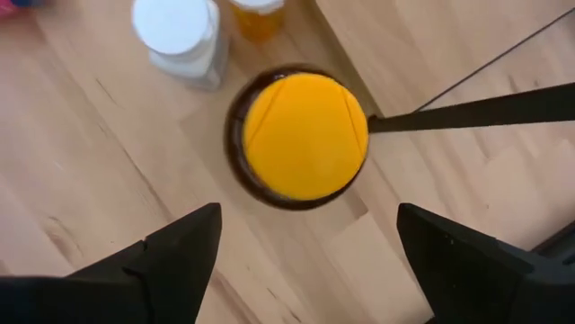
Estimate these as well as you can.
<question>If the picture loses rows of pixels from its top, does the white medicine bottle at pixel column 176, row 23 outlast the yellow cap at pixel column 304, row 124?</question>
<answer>no</answer>
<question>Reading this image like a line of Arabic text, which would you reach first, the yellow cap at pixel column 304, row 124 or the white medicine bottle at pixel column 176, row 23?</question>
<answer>the yellow cap</answer>
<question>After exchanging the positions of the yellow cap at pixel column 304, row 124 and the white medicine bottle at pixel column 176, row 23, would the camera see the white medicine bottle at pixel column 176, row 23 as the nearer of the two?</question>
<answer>yes</answer>
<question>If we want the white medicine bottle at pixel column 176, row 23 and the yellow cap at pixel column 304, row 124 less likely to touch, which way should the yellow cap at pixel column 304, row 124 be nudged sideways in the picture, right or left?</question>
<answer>right</answer>
